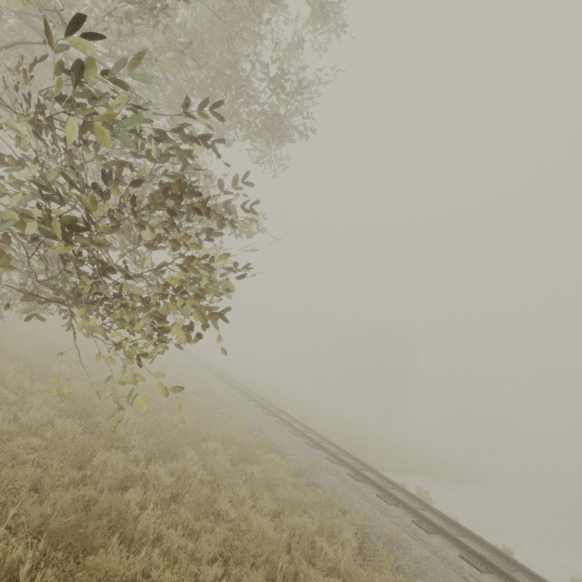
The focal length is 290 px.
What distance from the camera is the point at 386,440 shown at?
91.9 feet

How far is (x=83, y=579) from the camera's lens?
288 cm

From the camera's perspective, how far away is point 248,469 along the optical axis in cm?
725

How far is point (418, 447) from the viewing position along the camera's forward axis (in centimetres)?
3434

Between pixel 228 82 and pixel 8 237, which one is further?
pixel 228 82

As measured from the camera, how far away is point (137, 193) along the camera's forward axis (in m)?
4.60

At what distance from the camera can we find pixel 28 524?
11.6ft

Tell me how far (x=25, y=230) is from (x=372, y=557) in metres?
7.86

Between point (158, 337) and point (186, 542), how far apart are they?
3.31 meters

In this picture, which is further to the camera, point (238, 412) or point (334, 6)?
point (238, 412)

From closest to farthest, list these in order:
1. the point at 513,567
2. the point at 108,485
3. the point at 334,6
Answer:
1. the point at 108,485
2. the point at 334,6
3. the point at 513,567

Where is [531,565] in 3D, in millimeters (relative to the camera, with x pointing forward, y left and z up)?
(11609, -9596, -10938)

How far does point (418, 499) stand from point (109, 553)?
957 centimetres

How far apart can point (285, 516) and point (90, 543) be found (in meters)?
3.74

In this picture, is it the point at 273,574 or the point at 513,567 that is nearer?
the point at 273,574

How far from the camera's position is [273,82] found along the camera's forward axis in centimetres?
669

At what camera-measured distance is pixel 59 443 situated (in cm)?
518

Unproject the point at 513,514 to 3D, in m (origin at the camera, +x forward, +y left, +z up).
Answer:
(22.83, -17.44, -17.51)

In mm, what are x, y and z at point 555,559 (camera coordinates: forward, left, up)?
(14445, -13114, -13339)

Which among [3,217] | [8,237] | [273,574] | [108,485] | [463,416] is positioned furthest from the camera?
[463,416]

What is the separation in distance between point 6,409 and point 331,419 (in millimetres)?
25409

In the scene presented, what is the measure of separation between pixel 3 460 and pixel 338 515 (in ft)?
22.5

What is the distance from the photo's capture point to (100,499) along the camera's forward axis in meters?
4.42
